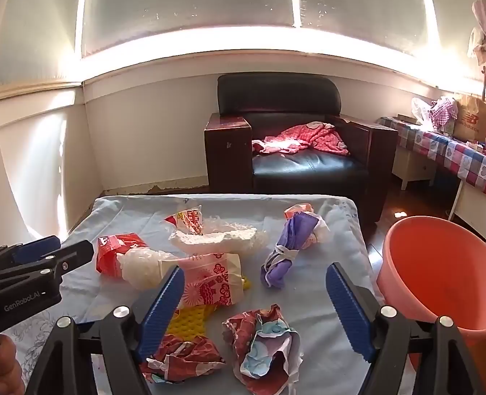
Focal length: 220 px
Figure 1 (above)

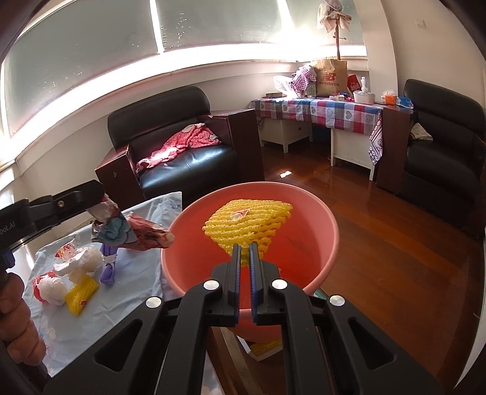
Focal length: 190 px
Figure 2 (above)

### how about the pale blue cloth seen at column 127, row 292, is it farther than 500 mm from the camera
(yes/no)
No

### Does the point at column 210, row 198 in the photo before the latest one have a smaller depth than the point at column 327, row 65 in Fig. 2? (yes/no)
Yes

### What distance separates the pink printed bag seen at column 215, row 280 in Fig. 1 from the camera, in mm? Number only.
211

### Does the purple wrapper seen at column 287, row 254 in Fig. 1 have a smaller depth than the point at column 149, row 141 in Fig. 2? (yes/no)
Yes

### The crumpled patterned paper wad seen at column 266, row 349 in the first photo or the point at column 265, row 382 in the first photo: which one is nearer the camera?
point at column 265, row 382 in the first photo

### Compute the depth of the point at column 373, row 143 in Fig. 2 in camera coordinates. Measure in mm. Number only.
909

